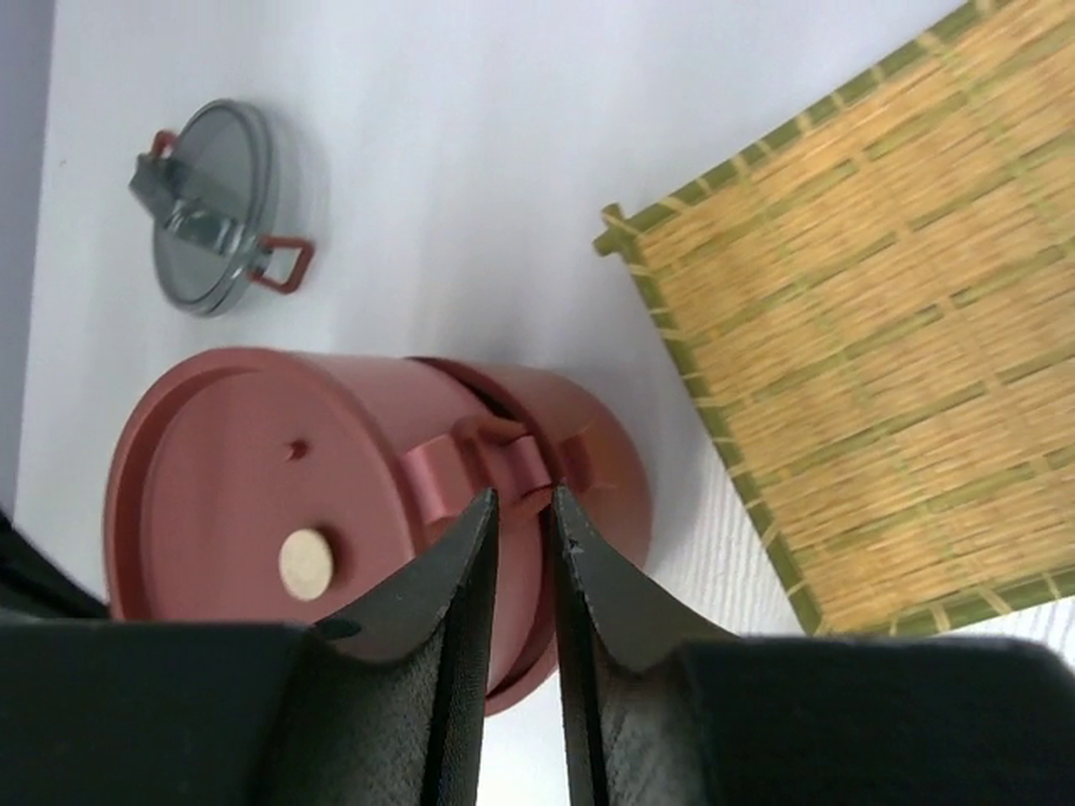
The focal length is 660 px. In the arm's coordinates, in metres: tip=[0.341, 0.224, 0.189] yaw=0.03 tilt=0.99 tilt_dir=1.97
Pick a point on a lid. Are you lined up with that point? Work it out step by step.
Lid: pixel (204, 183)
Spot straight below the gripper: (704, 461)
Offset right in the image: about -0.325 m
Offset up in the image: about 0.175 m
Image right, in the arm's axes = (cos(yaw), sin(yaw)) = (cos(0.03), sin(0.03)) = (1.000, 0.030)
Image up, in the arm's axes = (-sin(yaw), cos(yaw)) = (-0.030, 1.000)
Move = offset right * image right + offset up * image up = -0.325 * (1.000, 0.030) + 0.175 * (-0.030, 1.000) = (-0.330, 0.165) m
Target = tip + move = (0.341, 0.224) + (-0.330, 0.165) = (0.011, 0.389) m
Distance to move = sqrt((-0.330)^2 + 0.165^2) = 0.369 m
Lined up (within 0.02 m)? 0.369 >= 0.02, so no
